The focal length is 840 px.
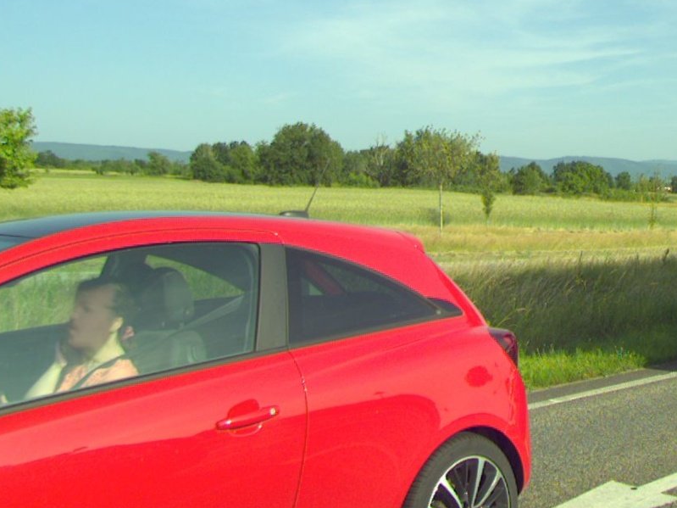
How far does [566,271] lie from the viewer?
702 inches

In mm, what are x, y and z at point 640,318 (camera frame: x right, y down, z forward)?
(4272, 882, 11559)

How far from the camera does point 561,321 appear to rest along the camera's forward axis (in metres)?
11.1

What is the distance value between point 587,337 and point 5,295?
30.5 feet

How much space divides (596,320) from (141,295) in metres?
9.20

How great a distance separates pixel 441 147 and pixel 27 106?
1442 cm

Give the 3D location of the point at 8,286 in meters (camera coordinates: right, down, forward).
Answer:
(-0.86, 0.08, 2.34)

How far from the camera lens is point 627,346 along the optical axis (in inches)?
353

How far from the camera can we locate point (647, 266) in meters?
18.9

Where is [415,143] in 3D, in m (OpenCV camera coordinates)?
(3.04, -4.10, 32.26)

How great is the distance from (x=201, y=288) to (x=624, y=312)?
9.62m

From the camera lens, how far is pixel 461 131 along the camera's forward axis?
3259 cm

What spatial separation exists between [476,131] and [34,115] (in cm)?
1572

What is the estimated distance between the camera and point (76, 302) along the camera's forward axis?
9.48 feet

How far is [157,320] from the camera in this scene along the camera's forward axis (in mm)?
3973

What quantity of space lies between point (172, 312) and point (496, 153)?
45955 millimetres

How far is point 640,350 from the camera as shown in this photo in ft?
28.2

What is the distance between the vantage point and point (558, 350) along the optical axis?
9656 millimetres
